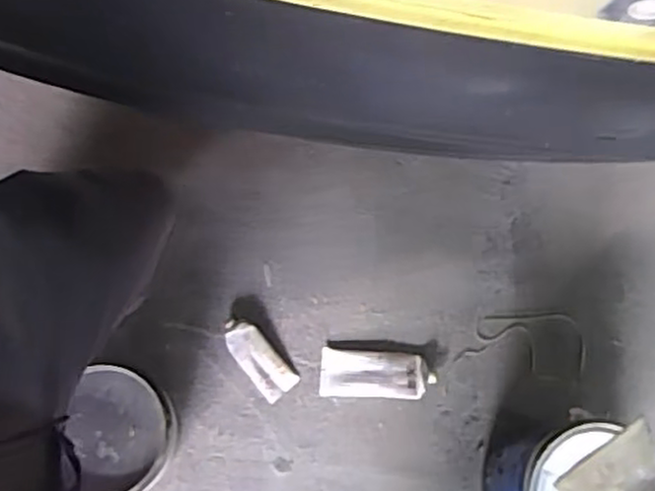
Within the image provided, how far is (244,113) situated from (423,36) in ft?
0.631

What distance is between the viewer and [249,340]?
34.00 inches

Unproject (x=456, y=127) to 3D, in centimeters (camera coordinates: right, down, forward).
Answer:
(8.7, -8.0, 49.6)

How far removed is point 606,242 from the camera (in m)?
0.963

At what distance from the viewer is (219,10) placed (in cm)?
37.4

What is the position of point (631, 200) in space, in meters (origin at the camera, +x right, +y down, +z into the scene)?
(0.405, -0.060, 0.982)

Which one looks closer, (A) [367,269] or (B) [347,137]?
(B) [347,137]

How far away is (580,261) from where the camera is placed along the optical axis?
3.125ft

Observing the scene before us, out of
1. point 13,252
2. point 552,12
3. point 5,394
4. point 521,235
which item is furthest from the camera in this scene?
point 521,235

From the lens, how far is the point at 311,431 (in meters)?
0.867

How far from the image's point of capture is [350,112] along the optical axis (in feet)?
1.626

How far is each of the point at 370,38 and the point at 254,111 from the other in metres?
0.159

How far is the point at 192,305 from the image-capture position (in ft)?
2.874

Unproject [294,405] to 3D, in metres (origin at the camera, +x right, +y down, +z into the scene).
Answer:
(-0.040, 0.194, 0.872)

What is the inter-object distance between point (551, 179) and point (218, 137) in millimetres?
445

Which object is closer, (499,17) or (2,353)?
(499,17)

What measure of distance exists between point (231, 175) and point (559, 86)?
56.0cm

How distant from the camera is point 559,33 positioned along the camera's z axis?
361 millimetres

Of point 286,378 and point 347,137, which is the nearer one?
point 347,137

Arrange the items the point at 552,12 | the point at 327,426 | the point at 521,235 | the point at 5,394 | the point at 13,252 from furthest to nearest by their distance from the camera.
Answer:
the point at 521,235
the point at 327,426
the point at 13,252
the point at 5,394
the point at 552,12

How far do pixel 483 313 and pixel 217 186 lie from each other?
1.226ft

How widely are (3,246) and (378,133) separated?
0.343 m

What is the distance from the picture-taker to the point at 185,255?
887 mm
